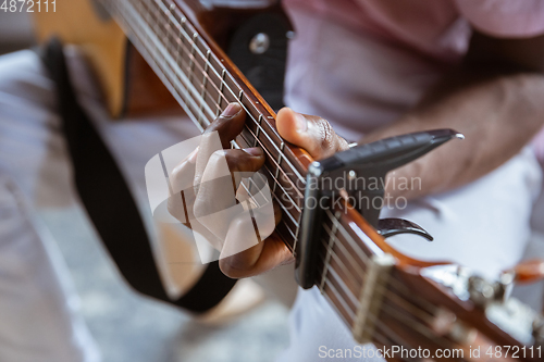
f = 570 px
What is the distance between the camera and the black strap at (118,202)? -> about 505 millimetres
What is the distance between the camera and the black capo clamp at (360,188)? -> about 241 millimetres
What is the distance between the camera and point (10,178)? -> about 463 millimetres
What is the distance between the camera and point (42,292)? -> about 479 millimetres
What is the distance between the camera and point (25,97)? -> about 501 millimetres
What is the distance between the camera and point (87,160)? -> about 487 millimetres
